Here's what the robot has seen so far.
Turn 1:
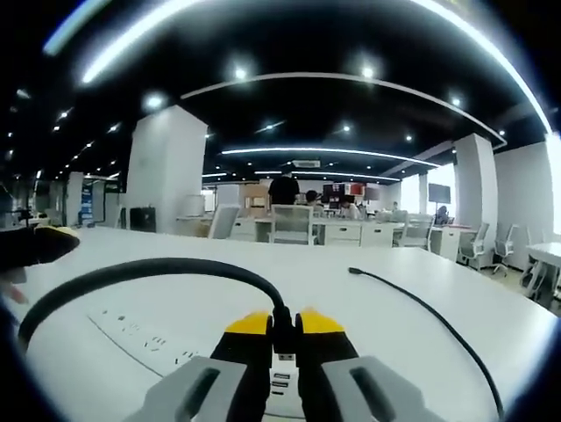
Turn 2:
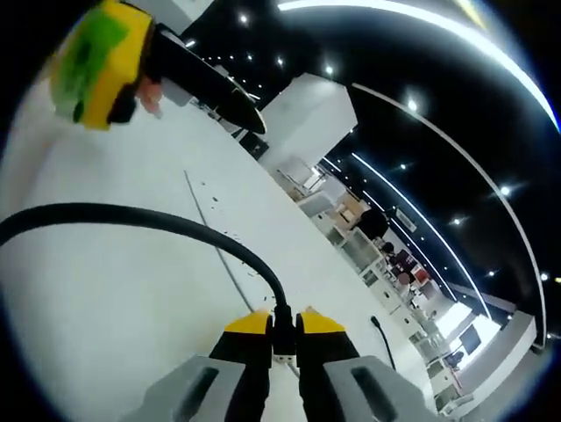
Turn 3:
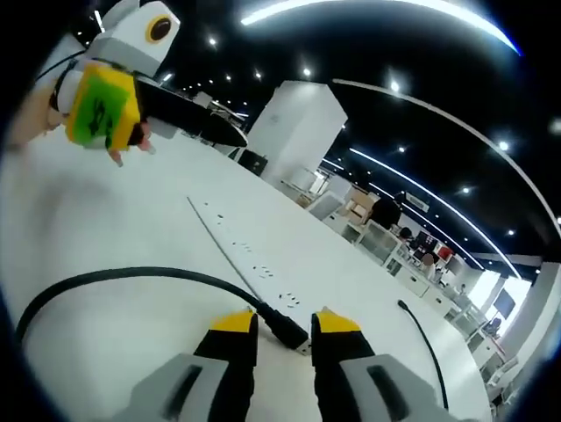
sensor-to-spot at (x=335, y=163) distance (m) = 5.4
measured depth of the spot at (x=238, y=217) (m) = 0.3
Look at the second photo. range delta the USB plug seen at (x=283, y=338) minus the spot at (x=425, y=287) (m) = -3.6
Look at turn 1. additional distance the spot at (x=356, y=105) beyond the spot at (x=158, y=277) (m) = 2.5
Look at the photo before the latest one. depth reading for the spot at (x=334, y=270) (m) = 0.5
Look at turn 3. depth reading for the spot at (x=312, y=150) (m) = 3.0
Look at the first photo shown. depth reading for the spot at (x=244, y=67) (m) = 2.0
